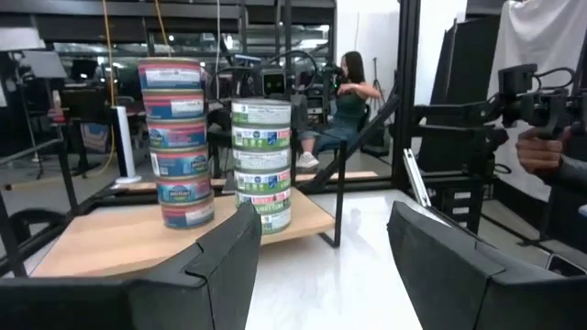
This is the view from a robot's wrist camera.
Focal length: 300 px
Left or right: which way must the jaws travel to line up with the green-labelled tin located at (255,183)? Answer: left
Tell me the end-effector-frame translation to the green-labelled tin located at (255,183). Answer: 0.068 metres to the left, 0.107 metres down, 0.286 metres forward
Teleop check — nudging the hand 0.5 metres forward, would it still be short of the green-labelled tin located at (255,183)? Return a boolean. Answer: false
